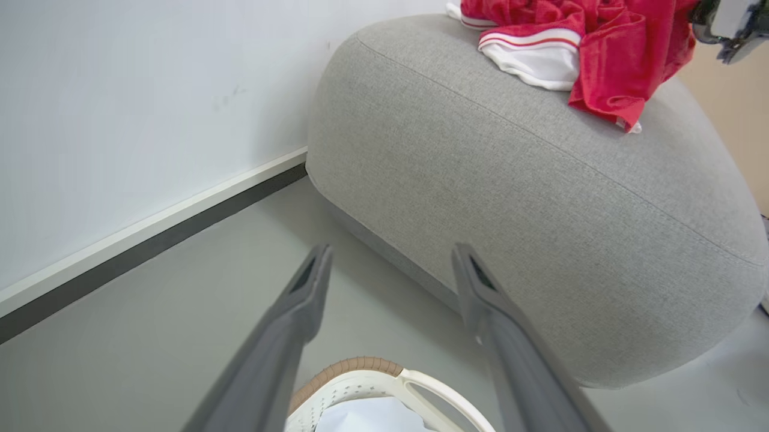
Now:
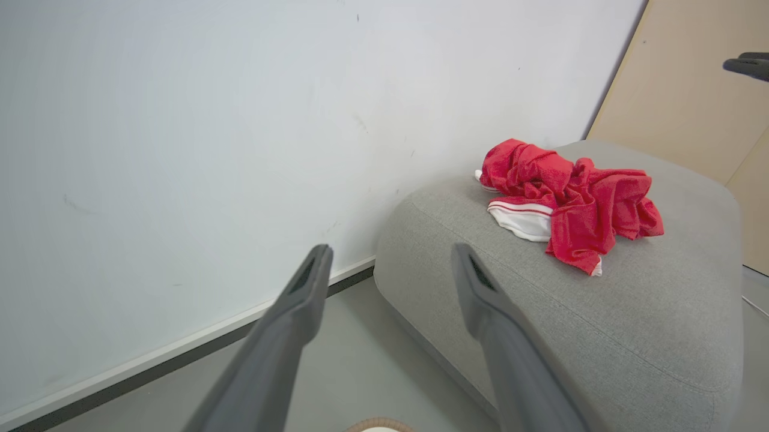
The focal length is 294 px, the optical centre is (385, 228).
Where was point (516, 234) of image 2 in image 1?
[526, 80]
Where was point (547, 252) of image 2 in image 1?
[571, 102]
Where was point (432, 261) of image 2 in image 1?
[401, 131]
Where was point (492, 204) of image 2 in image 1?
[487, 38]
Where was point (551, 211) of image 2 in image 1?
[580, 39]
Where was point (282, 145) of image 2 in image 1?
out of view
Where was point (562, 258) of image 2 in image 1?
[596, 109]
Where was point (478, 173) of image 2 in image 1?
[453, 5]
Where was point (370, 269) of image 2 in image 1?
[301, 165]
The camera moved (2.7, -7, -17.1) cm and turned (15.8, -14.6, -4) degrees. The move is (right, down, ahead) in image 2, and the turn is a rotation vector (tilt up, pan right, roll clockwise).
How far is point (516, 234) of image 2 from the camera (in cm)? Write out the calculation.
In image 1: (526, 80)
Lens distortion: small
Corrected for the turn = (526, 80) rotated by (-15.8, 14.6, 4) degrees = (621, 169)
Shift in x = 621 − 516 = 105 px
Pixels from centre = 621 − 385 = 236 px
Depth = (focal length × move right − pixels from centre × move ahead) / shift = (294 × 2.7 − 236 × (-17.1)) / 105 = (793.8 − (-4035.6)) / 105 = 4829.4 / 105 = 46.0 cm
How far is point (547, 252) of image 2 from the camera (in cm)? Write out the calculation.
In image 1: (571, 102)
Lens distortion: small
Corrected for the turn = (571, 102) rotated by (-15.8, 14.6, 4) degrees = (684, 190)
Shift in x = 684 − 547 = 137 px
Pixels from centre = 684 − 385 = 299 px
Depth = (focal length × move right − pixels from centre × move ahead) / shift = (294 × 2.7 − 299 × (-17.1)) / 137 = (793.8 − (-5112.9)) / 137 = 5906.7 / 137 = 43.1 cm
